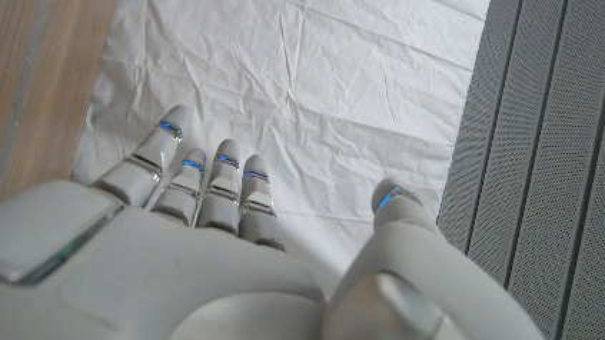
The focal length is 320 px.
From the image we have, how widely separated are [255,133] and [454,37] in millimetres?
559

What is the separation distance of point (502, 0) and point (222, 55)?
167.6 centimetres

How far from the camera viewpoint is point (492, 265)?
1.475 meters

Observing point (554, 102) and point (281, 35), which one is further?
point (554, 102)

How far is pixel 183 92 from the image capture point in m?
0.567

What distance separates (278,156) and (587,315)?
1.197 metres

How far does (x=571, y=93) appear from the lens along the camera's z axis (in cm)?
133.4

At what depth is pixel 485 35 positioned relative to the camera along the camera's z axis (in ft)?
5.642

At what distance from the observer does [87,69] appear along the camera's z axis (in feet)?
1.531

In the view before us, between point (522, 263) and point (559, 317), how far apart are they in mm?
191

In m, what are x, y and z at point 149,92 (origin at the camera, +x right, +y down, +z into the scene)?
(-0.281, -0.132, 0.546)

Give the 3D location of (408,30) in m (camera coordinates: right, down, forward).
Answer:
(0.246, -0.307, 0.767)

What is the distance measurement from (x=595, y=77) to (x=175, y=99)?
1.496 metres

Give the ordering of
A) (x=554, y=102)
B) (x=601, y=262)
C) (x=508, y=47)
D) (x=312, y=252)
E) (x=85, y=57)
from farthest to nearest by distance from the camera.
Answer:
(x=508, y=47), (x=554, y=102), (x=601, y=262), (x=312, y=252), (x=85, y=57)

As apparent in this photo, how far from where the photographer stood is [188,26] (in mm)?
568

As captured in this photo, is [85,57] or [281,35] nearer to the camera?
[85,57]

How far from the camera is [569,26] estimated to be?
1.379 metres

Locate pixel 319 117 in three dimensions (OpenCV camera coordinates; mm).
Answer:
(34, -106, 692)

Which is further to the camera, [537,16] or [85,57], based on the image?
[537,16]

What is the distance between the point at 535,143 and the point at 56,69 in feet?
5.371

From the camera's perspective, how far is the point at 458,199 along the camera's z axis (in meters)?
1.673

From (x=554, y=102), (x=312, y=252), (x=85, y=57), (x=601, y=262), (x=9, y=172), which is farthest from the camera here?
(x=554, y=102)

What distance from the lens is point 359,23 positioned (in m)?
0.715
